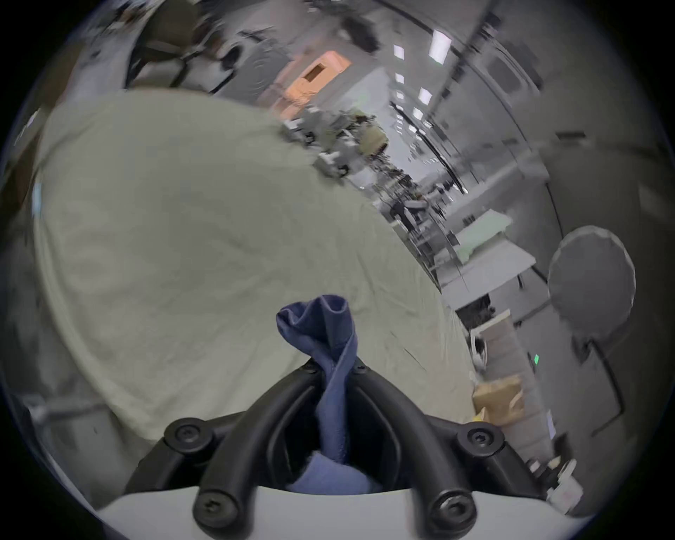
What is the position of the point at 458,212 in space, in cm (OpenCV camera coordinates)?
(356.1, -171.8, 501.4)

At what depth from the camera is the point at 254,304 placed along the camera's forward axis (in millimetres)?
270

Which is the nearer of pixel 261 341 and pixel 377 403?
pixel 377 403

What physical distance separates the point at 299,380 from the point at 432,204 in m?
4.42

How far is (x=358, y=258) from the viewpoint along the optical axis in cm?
59.9

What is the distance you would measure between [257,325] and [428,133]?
8.06m

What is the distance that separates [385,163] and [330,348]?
7.54 m

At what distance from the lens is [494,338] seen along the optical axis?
1.08m

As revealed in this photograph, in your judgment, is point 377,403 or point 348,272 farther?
point 348,272

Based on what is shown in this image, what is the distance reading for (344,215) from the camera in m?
0.72

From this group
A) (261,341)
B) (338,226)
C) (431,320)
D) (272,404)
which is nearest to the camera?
(272,404)

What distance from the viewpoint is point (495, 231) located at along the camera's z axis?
317.6 cm

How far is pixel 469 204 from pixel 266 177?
20.306 ft

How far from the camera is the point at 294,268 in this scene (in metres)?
0.37

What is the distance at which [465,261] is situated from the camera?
3.54m

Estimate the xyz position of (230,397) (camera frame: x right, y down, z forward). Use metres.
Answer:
(-0.120, 0.143, 0.175)

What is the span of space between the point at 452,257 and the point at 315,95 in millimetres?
6604

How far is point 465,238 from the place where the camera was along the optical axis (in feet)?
12.56

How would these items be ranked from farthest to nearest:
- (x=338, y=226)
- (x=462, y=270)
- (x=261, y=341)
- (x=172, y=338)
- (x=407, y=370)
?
(x=462, y=270) → (x=338, y=226) → (x=407, y=370) → (x=261, y=341) → (x=172, y=338)

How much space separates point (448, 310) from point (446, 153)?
7.26 m

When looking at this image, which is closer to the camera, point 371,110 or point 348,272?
point 348,272

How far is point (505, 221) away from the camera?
3.08m

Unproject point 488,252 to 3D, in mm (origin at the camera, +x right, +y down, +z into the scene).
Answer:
(3002, -360, 3235)
